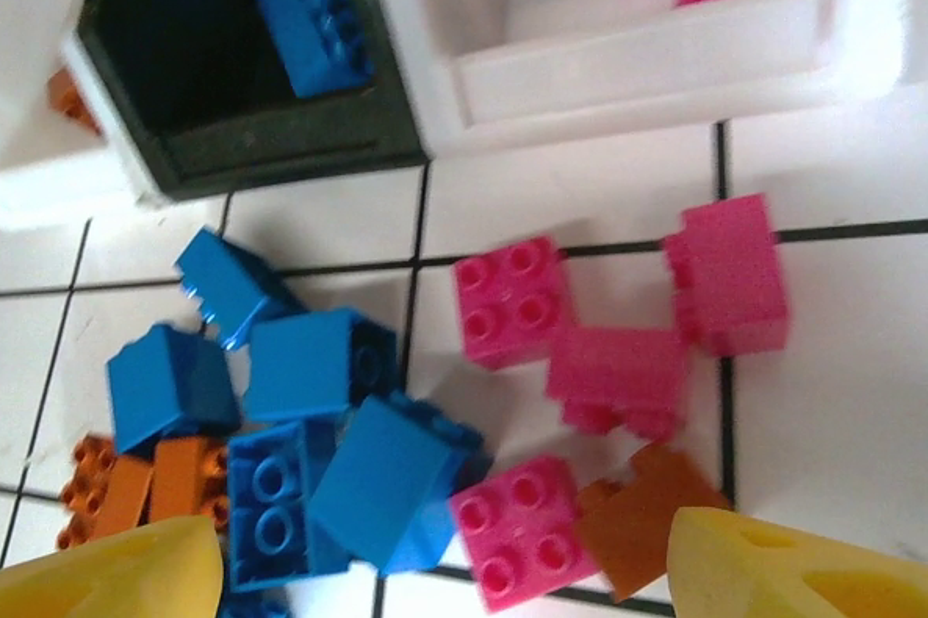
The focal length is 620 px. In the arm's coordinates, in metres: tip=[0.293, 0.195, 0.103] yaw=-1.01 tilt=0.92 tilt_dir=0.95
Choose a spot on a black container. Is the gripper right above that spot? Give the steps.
Black container: at (174, 36)
Going straight down, the gripper lands at: (567, 546)
Error right in the picture ≈ -0.127 m
Error up in the picture ≈ 0.192 m
Picture right, in the arm's axes = (cos(yaw), sin(yaw)) = (cos(-1.01), sin(-1.01)) = (0.532, -0.847)
Picture up, in the arm's axes = (-sin(yaw), cos(yaw)) = (0.847, 0.532)
Move = error right × picture right + error up × picture up = -0.127 × (0.532, -0.847) + 0.192 × (0.847, 0.532) = (0.095, 0.210) m
Target = tip + move = (0.293, 0.195) + (0.095, 0.210) = (0.388, 0.405) m
Distance to move = √(0.095² + 0.210²) = 0.230 m
Lined up (within 0.02 m)? 0.230 ≥ 0.02, so no
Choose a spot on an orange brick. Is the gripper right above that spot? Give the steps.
Orange brick: at (623, 526)
Going straight down, the gripper lands at: (567, 546)
Error right in the picture ≈ 0.016 m
Error up in the picture ≈ 0.004 m
Picture right, in the arm's axes = (cos(yaw), sin(yaw)) = (cos(-1.01), sin(-1.01)) = (0.532, -0.847)
Picture up, in the arm's axes = (-sin(yaw), cos(yaw)) = (0.847, 0.532)
Move = error right × picture right + error up × picture up = 0.016 × (0.532, -0.847) + 0.004 × (0.847, 0.532) = (0.012, -0.011) m
Target = tip + move = (0.293, 0.195) + (0.012, -0.011) = (0.305, 0.184) m
Distance to move = √(0.012² + (-0.011)²) = 0.016 m
Lined up (within 0.02 m)? 0.016 < 0.02, so yes
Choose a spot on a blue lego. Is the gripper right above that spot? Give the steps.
Blue lego: at (168, 377)
Going straight down, the gripper lands at: (567, 546)
Error right in the picture ≈ -0.133 m
Error up in the picture ≈ 0.059 m
Picture right, in the arm's axes = (cos(yaw), sin(yaw)) = (cos(-1.01), sin(-1.01)) = (0.532, -0.847)
Picture up, in the arm's axes = (-sin(yaw), cos(yaw)) = (0.847, 0.532)
Move = error right × picture right + error up × picture up = -0.133 × (0.532, -0.847) + 0.059 × (0.847, 0.532) = (-0.021, 0.144) m
Target = tip + move = (0.293, 0.195) + (-0.021, 0.144) = (0.272, 0.339) m
Distance to move = √((-0.021)² + 0.144²) = 0.146 m
Lined up (within 0.02 m)? 0.146 ≥ 0.02, so no
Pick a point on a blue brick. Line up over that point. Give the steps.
Blue brick: at (318, 362)
Going straight down, the gripper lands at: (567, 546)
Error right in the picture ≈ -0.068 m
Error up in the picture ≈ 0.055 m
Picture right, in the arm's axes = (cos(yaw), sin(yaw)) = (cos(-1.01), sin(-1.01)) = (0.532, -0.847)
Picture up, in the arm's axes = (-sin(yaw), cos(yaw)) = (0.847, 0.532)
Move = error right × picture right + error up × picture up = -0.068 × (0.532, -0.847) + 0.055 × (0.847, 0.532) = (0.010, 0.087) m
Target = tip + move = (0.293, 0.195) + (0.010, 0.087) = (0.303, 0.282) m
Distance to move = √(0.010² + 0.087²) = 0.088 m
Already lined up (within 0.02 m)? 0.088 ≥ 0.02, so no
